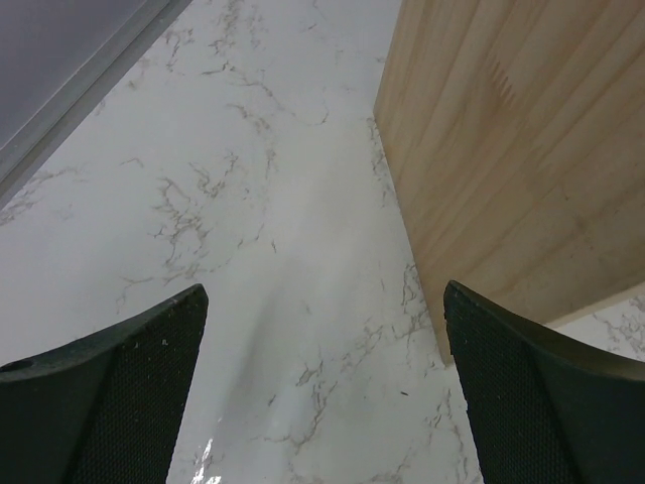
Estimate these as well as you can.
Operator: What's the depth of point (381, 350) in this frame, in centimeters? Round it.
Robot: Point (381, 350) sits about 23 cm away.
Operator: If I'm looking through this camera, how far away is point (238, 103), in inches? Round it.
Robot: Roughly 12 in.
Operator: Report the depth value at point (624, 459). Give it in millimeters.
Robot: 62 mm, roughly.
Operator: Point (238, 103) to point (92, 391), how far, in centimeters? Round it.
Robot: Just about 27 cm.
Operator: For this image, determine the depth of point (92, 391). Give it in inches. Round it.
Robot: That's 3 in.
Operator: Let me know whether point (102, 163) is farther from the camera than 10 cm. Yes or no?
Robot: yes
